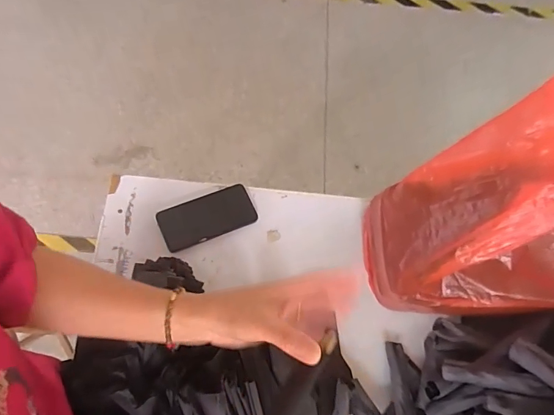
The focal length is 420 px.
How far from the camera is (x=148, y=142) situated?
1.793 m

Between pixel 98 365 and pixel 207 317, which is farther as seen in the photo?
pixel 98 365

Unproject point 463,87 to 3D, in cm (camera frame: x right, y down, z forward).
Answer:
(75.6, -48.5, 189.2)

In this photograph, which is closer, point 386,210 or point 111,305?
point 111,305

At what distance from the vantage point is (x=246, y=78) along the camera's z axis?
1908mm

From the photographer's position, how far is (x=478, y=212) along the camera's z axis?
56.1 cm

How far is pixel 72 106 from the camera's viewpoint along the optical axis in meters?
1.921

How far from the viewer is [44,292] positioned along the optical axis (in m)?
0.371

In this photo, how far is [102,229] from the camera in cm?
70.8

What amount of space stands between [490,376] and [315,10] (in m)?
1.932

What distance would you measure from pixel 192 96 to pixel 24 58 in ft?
2.702

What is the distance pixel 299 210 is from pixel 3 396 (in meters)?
0.562

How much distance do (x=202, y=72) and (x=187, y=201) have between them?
1332 millimetres

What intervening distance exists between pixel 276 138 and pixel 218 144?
24.2 centimetres

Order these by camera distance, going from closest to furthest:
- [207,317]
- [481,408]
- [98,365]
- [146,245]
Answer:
[207,317], [98,365], [481,408], [146,245]

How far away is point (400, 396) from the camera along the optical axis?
1.973ft

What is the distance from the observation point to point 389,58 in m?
2.017

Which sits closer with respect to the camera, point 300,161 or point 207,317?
point 207,317

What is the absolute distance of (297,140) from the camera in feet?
5.709

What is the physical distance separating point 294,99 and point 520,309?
1359mm

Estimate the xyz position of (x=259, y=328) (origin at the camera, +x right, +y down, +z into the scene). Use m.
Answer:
(-0.017, 0.109, 0.362)

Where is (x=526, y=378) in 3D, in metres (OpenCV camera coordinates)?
(0.323, 0.226, 0.563)

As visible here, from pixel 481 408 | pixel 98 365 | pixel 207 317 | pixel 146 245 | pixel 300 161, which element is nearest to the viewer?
pixel 207 317
